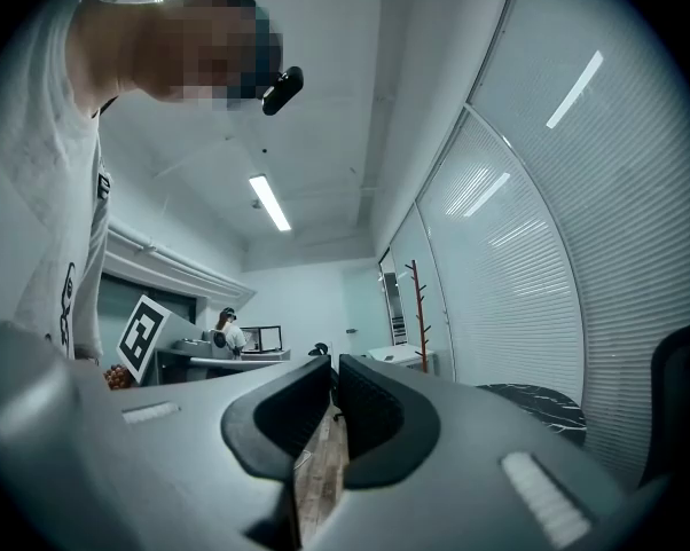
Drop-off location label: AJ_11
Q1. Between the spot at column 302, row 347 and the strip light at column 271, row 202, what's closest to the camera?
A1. strip light at column 271, row 202

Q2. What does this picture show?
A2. A fisheye view from a gripper in a white-walled office, with a person leaning in at the upper left, another person near a desk in the background, and ribbed translucent panels on the right.

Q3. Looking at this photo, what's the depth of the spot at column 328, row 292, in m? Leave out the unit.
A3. 3.62

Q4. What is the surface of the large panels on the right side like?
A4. They are ribbed with many fine parallel lines.

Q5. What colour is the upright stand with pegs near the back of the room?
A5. Reddish brown

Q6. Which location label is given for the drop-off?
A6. AJ_11

